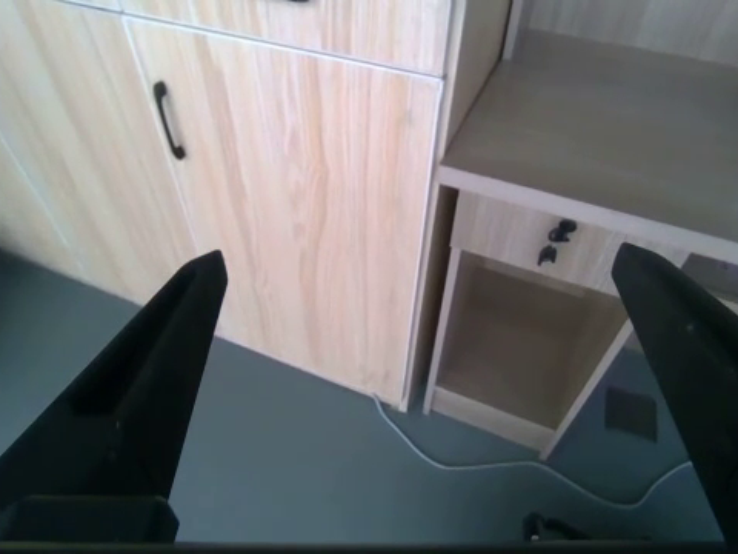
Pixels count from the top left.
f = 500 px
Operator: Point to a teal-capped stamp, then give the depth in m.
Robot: No teal-capped stamp in view, so I can't say.
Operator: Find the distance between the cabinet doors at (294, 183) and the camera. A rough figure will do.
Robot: Looks like 0.74 metres.
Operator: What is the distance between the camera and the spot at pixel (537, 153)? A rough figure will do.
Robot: 0.66 metres from the camera.
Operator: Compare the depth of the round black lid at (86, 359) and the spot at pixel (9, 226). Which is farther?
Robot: I can't answer that: there isn't a round black lid in the photo.
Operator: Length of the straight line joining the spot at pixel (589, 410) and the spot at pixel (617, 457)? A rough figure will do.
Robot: Around 0.11 metres, point to point.
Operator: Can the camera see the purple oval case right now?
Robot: no
